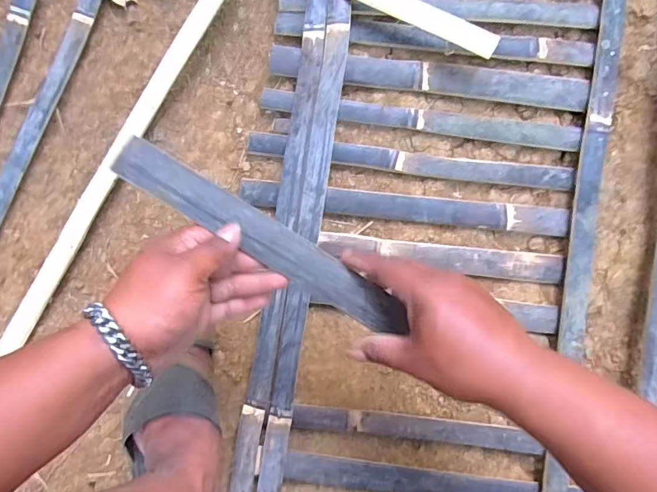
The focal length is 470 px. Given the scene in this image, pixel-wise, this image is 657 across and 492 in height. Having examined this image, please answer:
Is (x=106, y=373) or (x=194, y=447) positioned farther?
(x=194, y=447)

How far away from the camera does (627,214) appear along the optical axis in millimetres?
586

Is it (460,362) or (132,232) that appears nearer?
(460,362)

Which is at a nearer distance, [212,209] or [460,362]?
[460,362]

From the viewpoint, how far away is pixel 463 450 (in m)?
0.571

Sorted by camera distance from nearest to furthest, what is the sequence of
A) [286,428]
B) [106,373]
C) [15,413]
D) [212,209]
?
[15,413] < [106,373] < [212,209] < [286,428]

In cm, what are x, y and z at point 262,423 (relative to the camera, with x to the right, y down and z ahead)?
(-7.6, 20.3, 53.7)

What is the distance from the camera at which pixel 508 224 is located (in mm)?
574

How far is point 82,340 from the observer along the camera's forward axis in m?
0.278

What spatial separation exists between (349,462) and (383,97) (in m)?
0.434

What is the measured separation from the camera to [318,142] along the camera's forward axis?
0.543 m

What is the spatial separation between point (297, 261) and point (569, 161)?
38.7 centimetres

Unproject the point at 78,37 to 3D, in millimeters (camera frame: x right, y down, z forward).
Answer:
(-295, -245, 533)

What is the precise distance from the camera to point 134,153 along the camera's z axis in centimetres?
33.8

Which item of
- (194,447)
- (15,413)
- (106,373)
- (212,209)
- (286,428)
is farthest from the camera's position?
(286,428)

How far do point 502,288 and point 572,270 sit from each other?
3.00 inches

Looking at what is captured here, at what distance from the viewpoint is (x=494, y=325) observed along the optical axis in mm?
329

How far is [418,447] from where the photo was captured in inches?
22.40

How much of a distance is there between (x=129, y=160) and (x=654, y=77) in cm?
61.4

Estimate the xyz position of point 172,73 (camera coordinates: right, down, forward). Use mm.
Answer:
(-181, -199, 531)

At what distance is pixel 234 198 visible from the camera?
0.370 m

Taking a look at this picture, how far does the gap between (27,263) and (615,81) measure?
0.721 metres

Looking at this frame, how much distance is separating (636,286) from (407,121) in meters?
0.331
